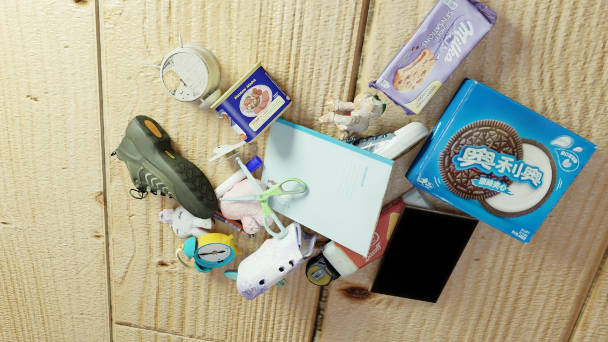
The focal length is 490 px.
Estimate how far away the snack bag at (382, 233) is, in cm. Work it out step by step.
Edges: (330, 264), (428, 202)
Physical size ≈ 22.3 cm
Size in the image = sqrt((428 - 330)^2 + (264 - 202)^2) = 116 px
Depth = focal length * physical size / size in the image = 490 * 22.3 / 116 = 94.2 cm
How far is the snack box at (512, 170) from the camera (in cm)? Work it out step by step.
Edges: (434, 127), (562, 196)
Physical size ≈ 24.6 cm
Size in the image = sqrt((562 - 434)^2 + (196 - 127)^2) = 145 px
Depth = focal length * physical size / size in the image = 490 * 24.6 / 145 = 83.1 cm
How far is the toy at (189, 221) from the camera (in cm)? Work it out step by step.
Edges: (160, 211), (209, 232)
Physical size ≈ 10.9 cm
Size in the image = sqrt((209 - 160)^2 + (232 - 211)^2) = 53 px
Depth = focal length * physical size / size in the image = 490 * 10.9 / 53 = 100.8 cm
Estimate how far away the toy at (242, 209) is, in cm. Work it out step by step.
Edges: (247, 178), (247, 233)
Physical size ≈ 10.7 cm
Size in the image = 233 - 178 = 55 px
Depth = focal length * physical size / size in the image = 490 * 10.7 / 55 = 95.3 cm
